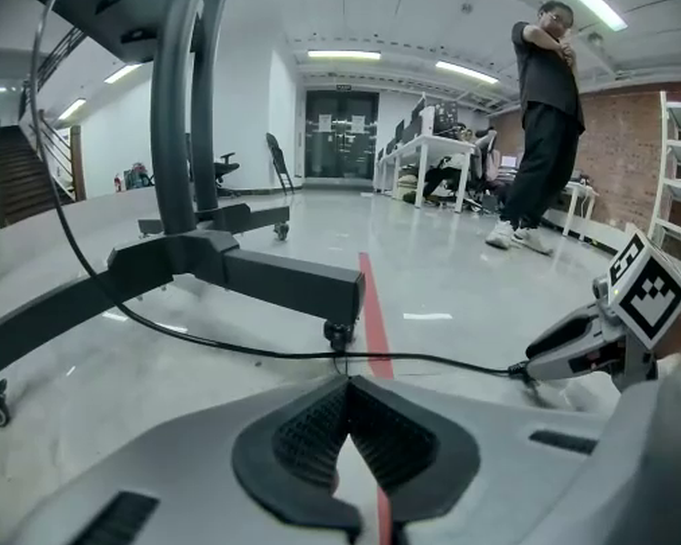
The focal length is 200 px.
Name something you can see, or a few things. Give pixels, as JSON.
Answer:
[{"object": "cable", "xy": [229, 345]}]

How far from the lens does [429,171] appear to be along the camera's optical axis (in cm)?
247.5

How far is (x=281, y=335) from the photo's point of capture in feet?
0.910

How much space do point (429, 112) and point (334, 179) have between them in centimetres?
384.4

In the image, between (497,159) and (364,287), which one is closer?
(364,287)

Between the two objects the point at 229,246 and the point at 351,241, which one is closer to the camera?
the point at 229,246

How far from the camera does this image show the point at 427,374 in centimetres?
21.9

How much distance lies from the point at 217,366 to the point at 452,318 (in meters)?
0.367

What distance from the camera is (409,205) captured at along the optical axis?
226.9 cm

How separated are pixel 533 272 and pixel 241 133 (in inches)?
139.30

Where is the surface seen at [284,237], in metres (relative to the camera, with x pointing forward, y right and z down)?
(0.704, -0.197, -0.124)

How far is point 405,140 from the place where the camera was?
237.4 cm

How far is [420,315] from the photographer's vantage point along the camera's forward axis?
330mm

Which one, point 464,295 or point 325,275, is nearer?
point 325,275

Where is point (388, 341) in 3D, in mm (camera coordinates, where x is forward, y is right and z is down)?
(275, 68, 98)

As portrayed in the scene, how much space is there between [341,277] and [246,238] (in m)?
0.637

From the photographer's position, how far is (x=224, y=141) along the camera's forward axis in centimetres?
253.4

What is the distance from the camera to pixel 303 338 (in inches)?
10.85
